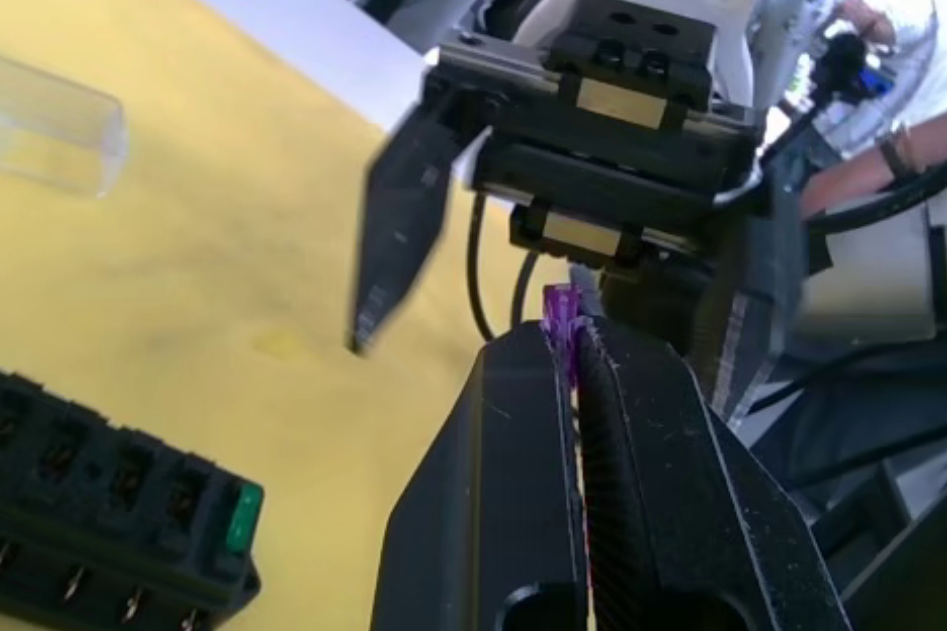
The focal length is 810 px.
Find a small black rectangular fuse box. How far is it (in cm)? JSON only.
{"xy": [35, 504], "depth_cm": 18.2}
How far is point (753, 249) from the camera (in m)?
0.163
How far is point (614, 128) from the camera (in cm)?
18.1
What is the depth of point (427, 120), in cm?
18.1
